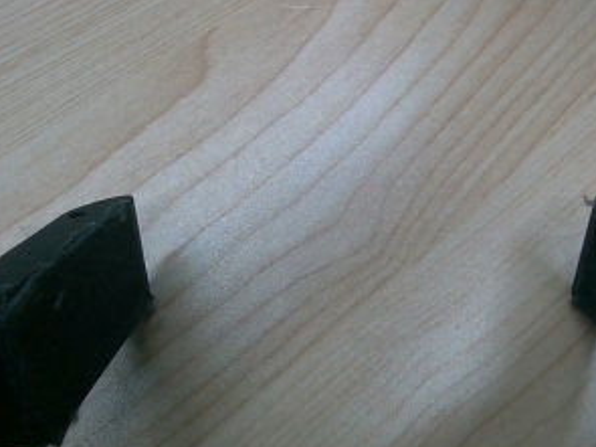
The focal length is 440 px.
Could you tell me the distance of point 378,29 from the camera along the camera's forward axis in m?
0.125

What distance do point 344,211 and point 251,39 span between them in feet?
0.194

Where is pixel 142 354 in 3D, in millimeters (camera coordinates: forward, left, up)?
(95, 33, -28)

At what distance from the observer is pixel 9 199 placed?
111 millimetres

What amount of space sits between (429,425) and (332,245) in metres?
0.043

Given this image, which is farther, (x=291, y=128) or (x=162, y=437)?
(x=291, y=128)

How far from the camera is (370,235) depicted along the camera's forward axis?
10.2 centimetres

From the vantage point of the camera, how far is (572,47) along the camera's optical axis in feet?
0.393

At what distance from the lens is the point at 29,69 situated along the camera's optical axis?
0.125 m

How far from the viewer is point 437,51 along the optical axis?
0.398 feet

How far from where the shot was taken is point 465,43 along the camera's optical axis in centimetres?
12.2

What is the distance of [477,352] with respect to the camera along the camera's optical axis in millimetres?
91

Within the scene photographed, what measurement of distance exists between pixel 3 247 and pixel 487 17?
0.465 ft

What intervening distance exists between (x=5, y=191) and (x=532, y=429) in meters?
0.131

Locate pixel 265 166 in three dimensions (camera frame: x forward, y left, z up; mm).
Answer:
(110, 8, 14)

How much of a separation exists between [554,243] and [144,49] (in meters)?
0.120

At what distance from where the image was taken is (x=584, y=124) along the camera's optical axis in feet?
0.361

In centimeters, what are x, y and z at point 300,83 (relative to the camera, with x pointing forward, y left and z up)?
(11.9, -0.1, 3.8)

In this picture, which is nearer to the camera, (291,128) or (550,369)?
(550,369)
